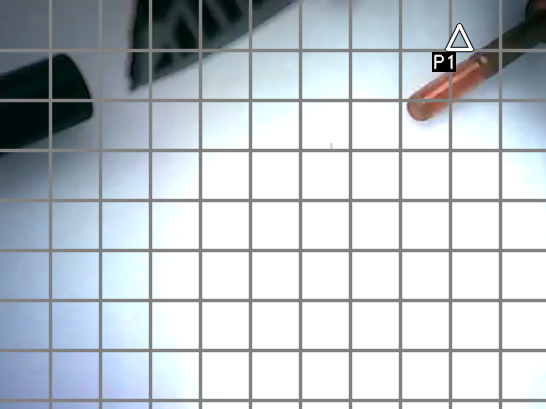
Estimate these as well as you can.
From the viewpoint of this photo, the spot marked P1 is eight inches away.
